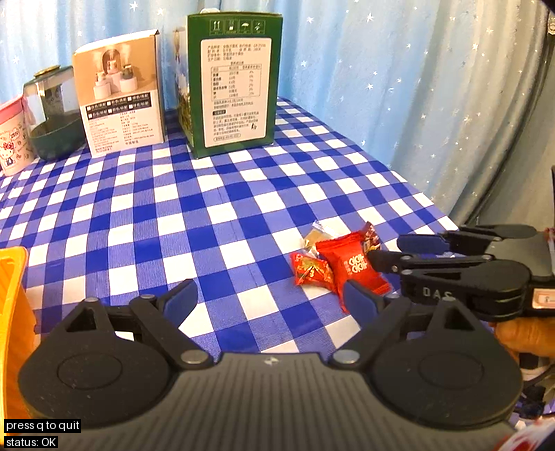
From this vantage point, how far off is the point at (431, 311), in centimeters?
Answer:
8.0
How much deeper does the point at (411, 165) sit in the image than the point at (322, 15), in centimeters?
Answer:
36.4
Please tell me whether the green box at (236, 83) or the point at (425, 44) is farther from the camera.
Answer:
point at (425, 44)
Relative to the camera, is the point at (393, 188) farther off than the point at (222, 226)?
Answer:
Yes
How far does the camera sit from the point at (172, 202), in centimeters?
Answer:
28.4
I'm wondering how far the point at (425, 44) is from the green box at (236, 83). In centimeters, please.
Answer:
71.5
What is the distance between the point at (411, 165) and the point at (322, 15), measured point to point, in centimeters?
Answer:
63.1
